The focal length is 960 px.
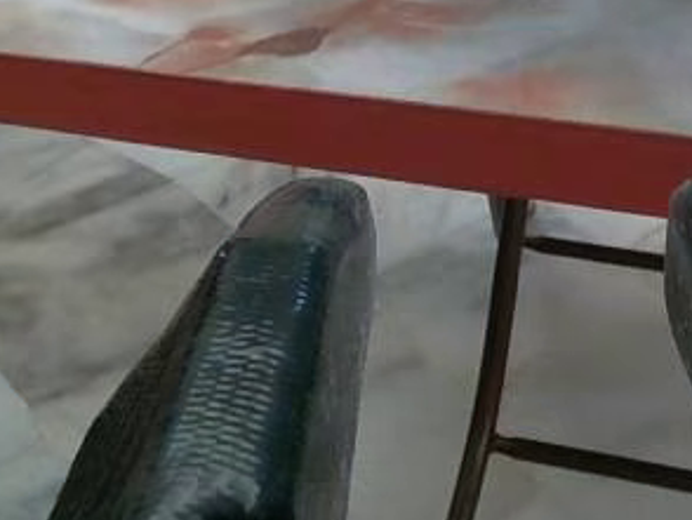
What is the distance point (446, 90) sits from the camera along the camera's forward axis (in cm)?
17.9

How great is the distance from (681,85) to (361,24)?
2.70 inches

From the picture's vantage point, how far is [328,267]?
75mm

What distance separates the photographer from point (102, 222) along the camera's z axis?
1347mm

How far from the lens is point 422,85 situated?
0.182m

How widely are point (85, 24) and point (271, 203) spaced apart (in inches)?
5.54

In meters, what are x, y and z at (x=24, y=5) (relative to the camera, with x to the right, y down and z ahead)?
(-0.073, -0.058, 0.220)

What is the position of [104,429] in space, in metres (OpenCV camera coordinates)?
(-0.015, 0.011, 0.065)

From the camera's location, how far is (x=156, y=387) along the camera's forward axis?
0.065 m

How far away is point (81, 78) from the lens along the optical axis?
0.202m

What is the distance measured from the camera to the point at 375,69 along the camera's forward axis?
0.187m

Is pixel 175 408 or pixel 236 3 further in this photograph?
pixel 236 3

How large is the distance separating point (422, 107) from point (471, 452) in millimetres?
647

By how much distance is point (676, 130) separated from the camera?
162 mm

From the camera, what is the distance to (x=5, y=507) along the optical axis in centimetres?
103.0

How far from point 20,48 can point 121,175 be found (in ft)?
4.077

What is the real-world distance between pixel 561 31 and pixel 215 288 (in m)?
0.139

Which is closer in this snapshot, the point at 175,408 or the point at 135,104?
the point at 175,408

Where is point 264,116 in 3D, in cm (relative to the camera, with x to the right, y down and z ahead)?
(-1.6, -2.9, 19.3)
